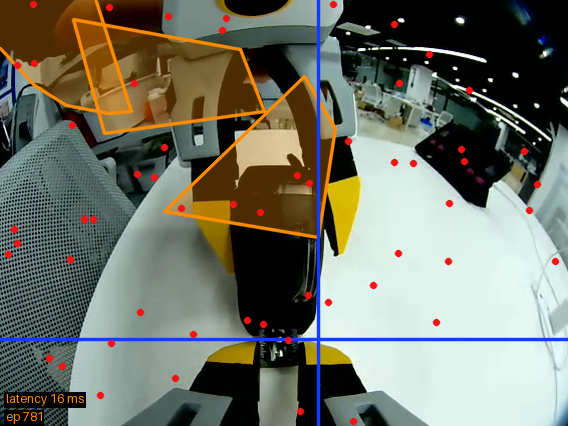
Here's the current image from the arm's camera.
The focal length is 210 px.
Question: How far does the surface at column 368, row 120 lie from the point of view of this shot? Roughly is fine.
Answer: about 313 centimeters

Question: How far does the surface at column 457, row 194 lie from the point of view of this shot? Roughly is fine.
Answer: about 31 centimeters

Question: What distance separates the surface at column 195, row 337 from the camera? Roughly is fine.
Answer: about 12 centimeters

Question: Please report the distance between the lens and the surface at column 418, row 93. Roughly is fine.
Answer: about 343 centimeters

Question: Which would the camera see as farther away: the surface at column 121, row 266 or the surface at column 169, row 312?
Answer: the surface at column 121, row 266

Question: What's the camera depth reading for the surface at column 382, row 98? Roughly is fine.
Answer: about 321 centimeters

